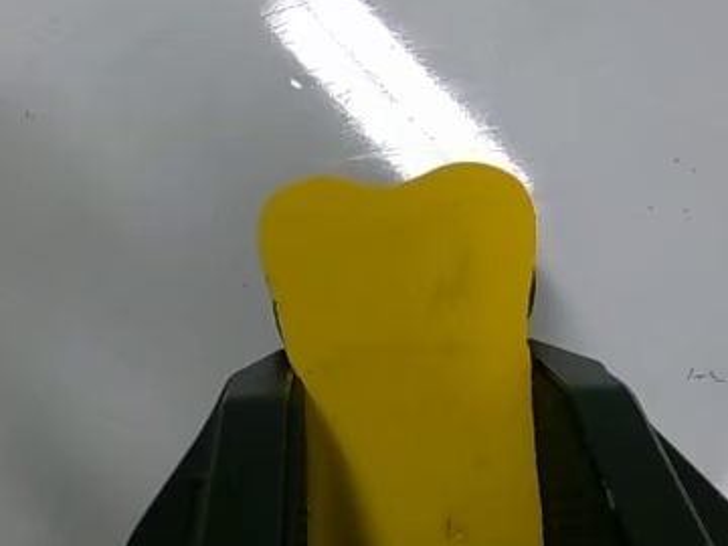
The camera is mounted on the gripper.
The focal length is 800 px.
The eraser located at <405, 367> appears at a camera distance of 0.088 m.
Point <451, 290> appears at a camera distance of 0.090 m.
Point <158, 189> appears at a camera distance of 0.133 m.
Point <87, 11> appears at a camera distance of 0.144 m.
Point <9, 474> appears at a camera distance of 0.127 m.
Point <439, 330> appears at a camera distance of 0.089 m.
